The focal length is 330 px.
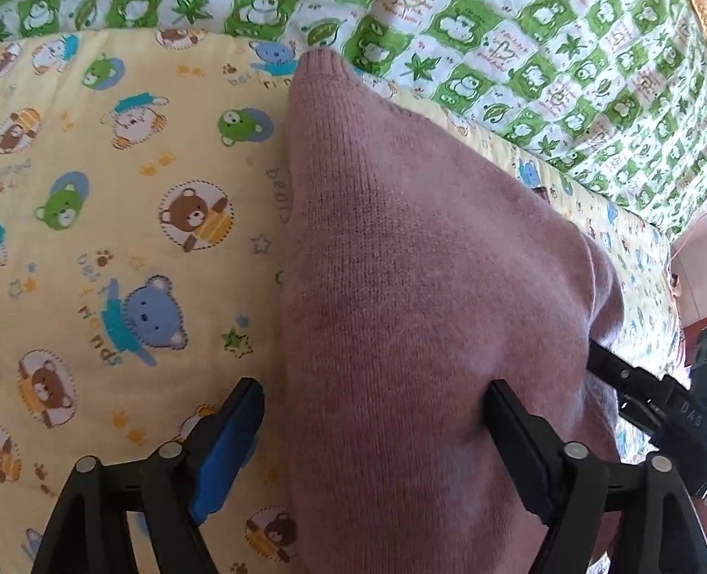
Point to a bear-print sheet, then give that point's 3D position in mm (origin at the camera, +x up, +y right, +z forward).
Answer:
[111,211], at (31, -99, 107)

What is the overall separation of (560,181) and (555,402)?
0.852 ft

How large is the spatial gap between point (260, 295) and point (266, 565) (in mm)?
122

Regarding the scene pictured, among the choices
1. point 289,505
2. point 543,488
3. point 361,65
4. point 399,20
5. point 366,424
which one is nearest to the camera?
point 543,488

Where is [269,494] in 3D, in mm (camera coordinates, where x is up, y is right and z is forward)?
(-87, -37, 116)

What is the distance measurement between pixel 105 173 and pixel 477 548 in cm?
20.9

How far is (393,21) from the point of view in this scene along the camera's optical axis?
0.506 ft

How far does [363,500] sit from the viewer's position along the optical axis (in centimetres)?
8.5

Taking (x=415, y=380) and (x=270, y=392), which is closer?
(x=415, y=380)

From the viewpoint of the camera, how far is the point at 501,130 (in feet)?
0.818

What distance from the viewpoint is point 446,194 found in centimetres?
12.4

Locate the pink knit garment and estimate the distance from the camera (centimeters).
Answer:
[422, 310], 10.0 centimeters

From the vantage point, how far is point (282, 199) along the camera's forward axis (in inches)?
5.52

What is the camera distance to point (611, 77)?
0.599 feet

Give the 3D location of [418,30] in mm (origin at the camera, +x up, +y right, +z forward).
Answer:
(164, 39, 162)

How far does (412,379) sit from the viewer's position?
0.304ft

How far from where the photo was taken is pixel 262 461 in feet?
0.389

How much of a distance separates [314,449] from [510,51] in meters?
0.265

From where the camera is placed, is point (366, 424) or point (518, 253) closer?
point (366, 424)
